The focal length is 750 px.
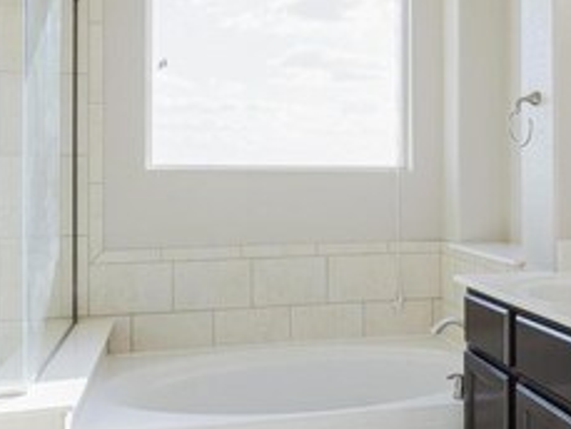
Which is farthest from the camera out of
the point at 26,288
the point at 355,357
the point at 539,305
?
the point at 355,357

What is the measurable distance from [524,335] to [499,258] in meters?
0.87

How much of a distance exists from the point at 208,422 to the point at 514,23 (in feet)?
6.83

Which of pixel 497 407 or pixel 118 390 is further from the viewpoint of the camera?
pixel 118 390

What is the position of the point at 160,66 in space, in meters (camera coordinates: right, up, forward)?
(-0.51, 0.64, 3.28)

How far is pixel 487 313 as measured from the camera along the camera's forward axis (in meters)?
2.15

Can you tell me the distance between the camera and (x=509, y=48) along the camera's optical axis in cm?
321

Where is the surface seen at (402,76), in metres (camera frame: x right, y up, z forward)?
(0.55, 0.65, 3.39)

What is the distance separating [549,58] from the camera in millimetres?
2396

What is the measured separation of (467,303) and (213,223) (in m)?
1.37

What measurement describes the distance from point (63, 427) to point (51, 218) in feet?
3.04

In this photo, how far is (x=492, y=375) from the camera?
6.95 ft

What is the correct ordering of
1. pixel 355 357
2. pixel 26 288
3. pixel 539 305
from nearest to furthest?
pixel 539 305
pixel 26 288
pixel 355 357

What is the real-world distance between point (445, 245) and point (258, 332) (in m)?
0.91

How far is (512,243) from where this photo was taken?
10.4 ft

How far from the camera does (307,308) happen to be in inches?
132

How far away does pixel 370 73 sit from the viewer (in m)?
3.38

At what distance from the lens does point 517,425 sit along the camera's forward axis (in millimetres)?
1964

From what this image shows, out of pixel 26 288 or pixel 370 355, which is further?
pixel 370 355

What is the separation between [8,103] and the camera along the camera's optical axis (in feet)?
7.88

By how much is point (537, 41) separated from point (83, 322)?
6.90ft

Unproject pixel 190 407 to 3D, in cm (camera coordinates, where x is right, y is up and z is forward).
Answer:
(-34, -73, 299)

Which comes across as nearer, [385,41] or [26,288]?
[26,288]
